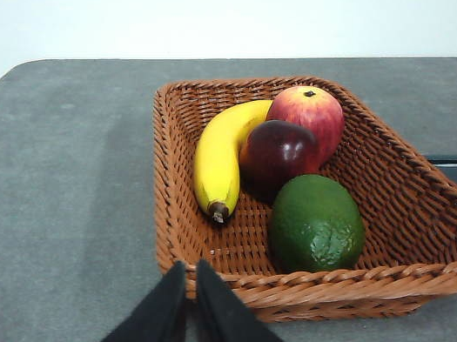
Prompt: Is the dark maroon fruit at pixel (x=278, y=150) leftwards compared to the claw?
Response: nope

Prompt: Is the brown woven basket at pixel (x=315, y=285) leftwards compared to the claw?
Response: nope

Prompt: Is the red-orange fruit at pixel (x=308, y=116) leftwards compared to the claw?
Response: nope

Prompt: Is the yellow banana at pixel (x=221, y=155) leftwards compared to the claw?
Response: nope

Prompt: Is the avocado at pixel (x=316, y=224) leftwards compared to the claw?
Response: nope

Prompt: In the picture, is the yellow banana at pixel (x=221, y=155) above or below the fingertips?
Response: above

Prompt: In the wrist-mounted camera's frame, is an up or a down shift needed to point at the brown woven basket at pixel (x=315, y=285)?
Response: down

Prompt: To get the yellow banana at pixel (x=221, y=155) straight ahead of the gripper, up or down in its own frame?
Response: down

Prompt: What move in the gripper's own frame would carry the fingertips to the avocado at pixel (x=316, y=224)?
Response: right by 7.3 cm, down by 3.7 cm, forward by 10.4 cm

